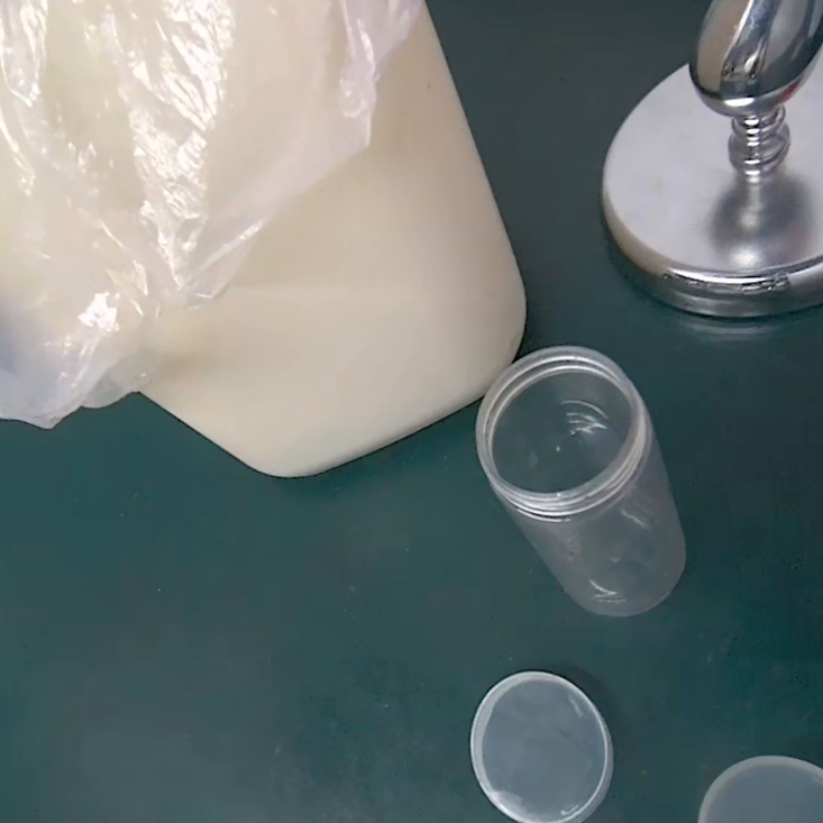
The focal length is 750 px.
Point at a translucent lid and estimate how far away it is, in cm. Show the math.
Position in the image: (542, 749)
Edge pixels: (491, 801), (590, 702)
Size in pixels = √((590 − 491)² + (801 − 702)²) = 140 px
Actual size ≈ 5.5 cm
Depth = focal length × actual size ÷ size in pixels = 750 × 5.5 ÷ 140 = 29.5 cm
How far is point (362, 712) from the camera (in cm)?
35.6
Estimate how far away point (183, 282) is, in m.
0.231
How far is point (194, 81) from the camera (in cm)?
19.8
